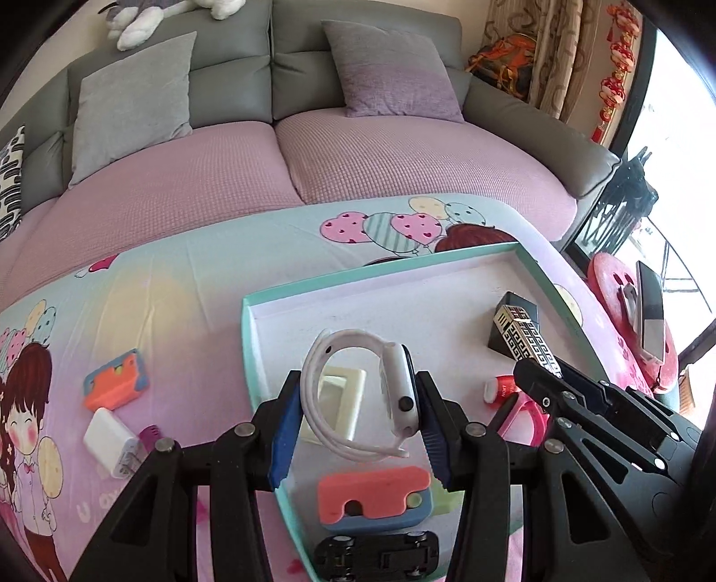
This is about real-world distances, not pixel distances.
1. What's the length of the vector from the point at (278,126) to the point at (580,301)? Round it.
0.84 m
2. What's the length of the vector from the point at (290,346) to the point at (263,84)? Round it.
0.84 m
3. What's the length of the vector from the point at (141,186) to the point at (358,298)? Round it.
0.46 m
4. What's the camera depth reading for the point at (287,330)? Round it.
0.21 m
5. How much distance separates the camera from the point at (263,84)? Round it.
0.59 m
